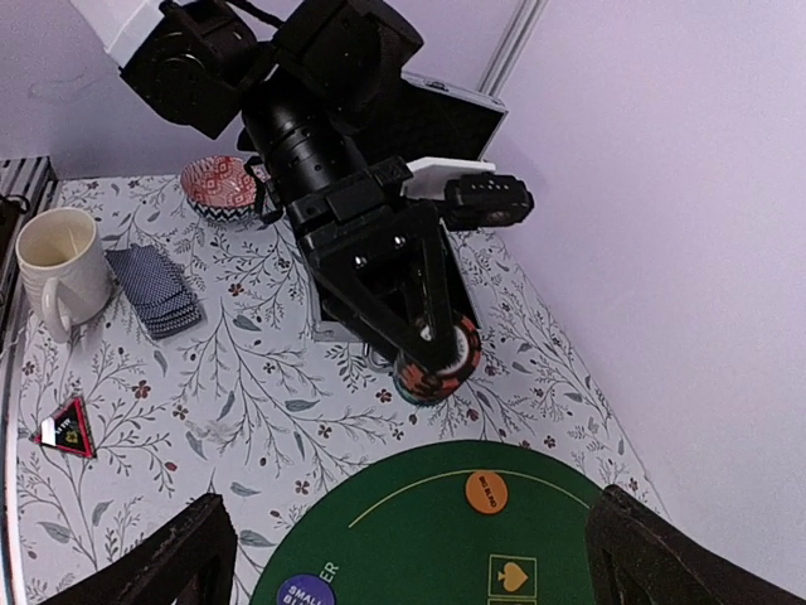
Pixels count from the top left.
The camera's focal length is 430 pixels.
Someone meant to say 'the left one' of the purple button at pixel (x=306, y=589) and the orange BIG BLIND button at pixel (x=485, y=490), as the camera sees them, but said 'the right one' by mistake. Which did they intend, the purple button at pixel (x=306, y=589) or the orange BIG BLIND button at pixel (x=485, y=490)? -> the purple button
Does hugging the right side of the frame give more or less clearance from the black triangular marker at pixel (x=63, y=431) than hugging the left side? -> more
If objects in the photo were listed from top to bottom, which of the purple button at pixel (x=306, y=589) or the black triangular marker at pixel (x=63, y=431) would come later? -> the purple button
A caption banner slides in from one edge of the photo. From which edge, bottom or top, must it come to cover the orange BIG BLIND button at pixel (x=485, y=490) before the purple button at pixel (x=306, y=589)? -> top
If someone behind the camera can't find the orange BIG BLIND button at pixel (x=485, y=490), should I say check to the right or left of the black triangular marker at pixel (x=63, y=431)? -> right
